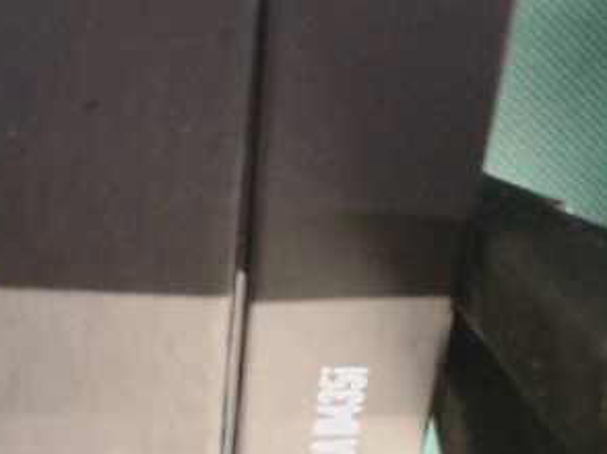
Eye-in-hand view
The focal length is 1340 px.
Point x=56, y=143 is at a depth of 108 mm.
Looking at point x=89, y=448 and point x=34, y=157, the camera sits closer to point x=34, y=157.
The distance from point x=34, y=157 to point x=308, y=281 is 27 mm.
